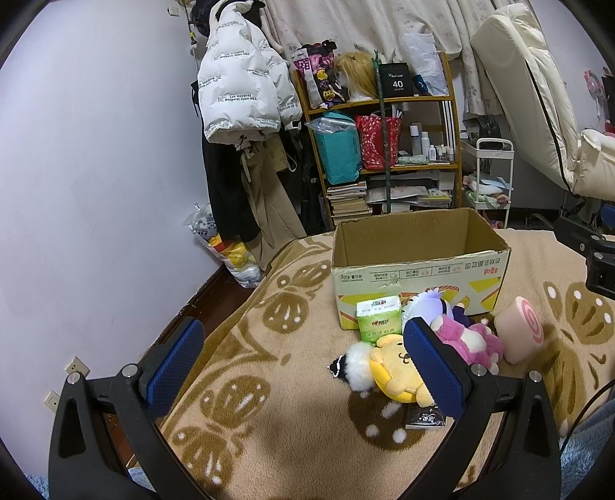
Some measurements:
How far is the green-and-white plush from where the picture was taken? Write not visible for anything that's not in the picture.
not visible
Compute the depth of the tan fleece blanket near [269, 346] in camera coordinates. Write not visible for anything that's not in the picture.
361 millimeters.
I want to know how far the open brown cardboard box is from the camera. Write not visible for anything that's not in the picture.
254 millimeters.
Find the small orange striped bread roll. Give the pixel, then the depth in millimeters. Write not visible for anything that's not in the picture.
not visible
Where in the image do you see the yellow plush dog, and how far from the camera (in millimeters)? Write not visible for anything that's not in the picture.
[392, 369], 212 millimeters
